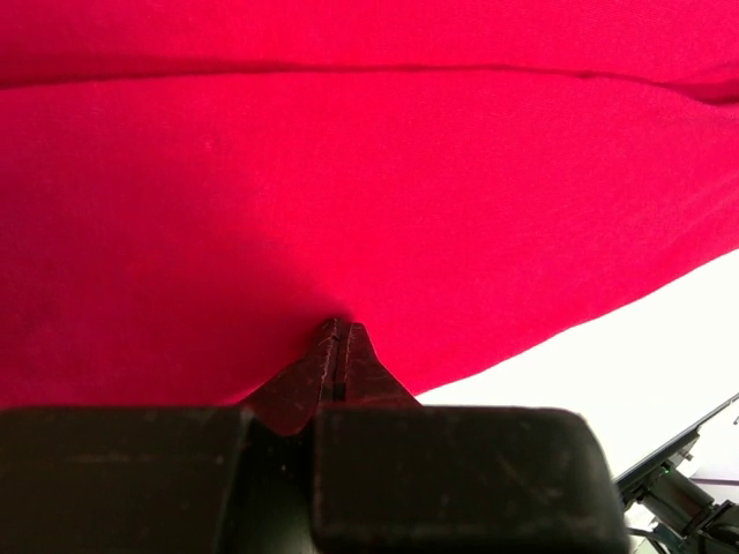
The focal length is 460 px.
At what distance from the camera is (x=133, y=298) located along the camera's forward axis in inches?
4.23

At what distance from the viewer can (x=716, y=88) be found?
0.188 metres

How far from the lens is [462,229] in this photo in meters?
0.152

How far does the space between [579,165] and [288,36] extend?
0.121 m

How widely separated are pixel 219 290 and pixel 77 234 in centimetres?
3.5

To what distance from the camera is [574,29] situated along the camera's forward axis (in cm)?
13.6

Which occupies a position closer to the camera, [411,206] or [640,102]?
[411,206]

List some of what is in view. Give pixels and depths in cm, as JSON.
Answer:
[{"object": "red cloth", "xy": [371, 184], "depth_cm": 12.7}]

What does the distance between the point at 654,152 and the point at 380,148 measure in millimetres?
136

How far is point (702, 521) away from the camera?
0.514m

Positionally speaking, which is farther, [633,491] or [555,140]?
[633,491]

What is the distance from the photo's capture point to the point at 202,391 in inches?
5.21

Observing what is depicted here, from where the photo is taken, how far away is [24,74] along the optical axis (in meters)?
0.078

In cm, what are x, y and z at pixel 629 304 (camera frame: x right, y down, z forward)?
(15.0, 1.3, 25.0)

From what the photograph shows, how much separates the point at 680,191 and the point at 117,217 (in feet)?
0.778

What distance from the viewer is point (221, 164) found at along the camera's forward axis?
4.03 inches

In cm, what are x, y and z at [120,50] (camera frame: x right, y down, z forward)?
(-4.5, -4.3, 8.3)

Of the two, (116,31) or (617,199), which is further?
(617,199)
